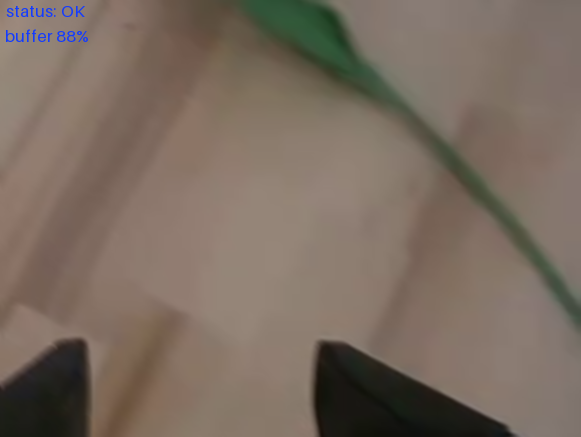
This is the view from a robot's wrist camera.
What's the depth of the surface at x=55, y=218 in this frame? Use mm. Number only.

277

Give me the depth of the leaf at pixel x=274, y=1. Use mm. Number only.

309

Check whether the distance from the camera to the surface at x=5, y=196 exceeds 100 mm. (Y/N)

Y

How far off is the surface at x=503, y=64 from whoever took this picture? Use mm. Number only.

339

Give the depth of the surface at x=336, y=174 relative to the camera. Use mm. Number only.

310

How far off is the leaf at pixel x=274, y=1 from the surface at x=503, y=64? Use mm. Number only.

105

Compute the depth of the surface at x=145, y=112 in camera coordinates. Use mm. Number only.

295

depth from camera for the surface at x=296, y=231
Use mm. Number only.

301

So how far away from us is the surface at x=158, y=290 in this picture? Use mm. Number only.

282

